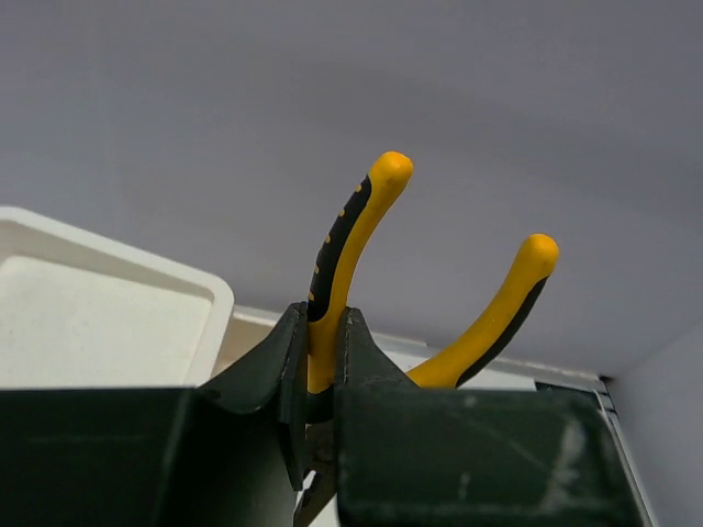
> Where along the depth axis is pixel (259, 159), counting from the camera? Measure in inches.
18.7 in, roughly.
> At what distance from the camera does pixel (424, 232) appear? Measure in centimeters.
Close to 52.9 cm.
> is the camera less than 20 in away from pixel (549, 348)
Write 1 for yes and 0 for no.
0
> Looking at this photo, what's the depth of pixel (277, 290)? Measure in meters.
The camera is 0.633 m from pixel (277, 290).
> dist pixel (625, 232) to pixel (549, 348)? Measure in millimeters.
It comes to 245 mm.
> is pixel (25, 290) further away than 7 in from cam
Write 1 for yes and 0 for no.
1
